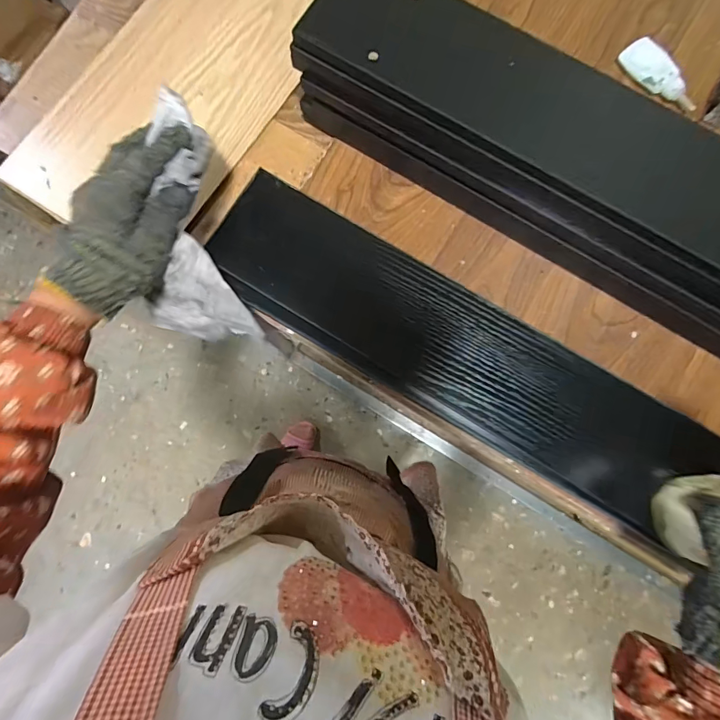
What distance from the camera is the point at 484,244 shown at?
399mm

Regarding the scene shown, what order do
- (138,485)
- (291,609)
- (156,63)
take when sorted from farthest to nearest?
(138,485)
(156,63)
(291,609)

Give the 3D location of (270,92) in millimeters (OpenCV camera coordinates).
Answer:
(-95, -284, 426)

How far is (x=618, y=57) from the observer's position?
17.02 inches

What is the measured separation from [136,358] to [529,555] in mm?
1299

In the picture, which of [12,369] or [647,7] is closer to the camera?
[12,369]

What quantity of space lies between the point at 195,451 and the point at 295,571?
108.6cm

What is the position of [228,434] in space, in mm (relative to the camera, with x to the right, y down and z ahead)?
(-388, 221, 1191)

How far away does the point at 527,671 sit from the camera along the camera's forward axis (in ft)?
3.691

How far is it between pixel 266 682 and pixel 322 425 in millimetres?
1057

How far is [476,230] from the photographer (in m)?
0.402

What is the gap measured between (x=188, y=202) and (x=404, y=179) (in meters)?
0.211

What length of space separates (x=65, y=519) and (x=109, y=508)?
13.2cm

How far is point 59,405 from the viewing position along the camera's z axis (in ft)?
0.934

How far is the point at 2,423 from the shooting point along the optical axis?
0.844 ft

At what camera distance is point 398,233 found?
400 millimetres

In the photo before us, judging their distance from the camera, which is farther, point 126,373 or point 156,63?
point 126,373

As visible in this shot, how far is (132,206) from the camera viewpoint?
291 millimetres

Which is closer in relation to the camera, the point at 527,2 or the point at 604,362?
the point at 604,362

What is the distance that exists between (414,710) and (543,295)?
0.342m

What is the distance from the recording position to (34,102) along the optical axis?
44.3cm

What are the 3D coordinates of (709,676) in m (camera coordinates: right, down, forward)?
(0.232, 0.210, 0.268)

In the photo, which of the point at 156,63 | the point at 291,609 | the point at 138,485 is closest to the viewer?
the point at 291,609
